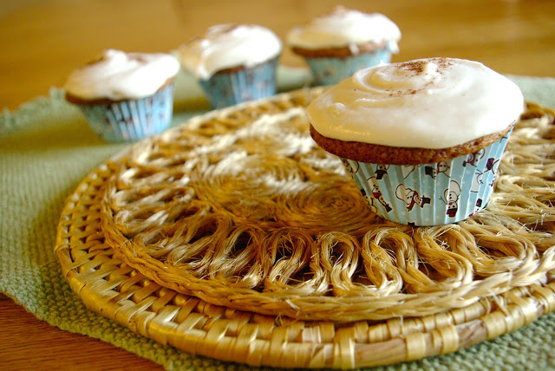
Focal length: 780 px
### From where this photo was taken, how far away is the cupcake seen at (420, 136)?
27.3 cm

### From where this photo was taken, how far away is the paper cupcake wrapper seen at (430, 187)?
29.4 cm

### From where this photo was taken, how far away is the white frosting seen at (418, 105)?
28.1 cm

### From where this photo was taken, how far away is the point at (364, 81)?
30.8 cm

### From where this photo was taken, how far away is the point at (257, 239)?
31.1 cm

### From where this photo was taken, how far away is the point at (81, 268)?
31.2 cm

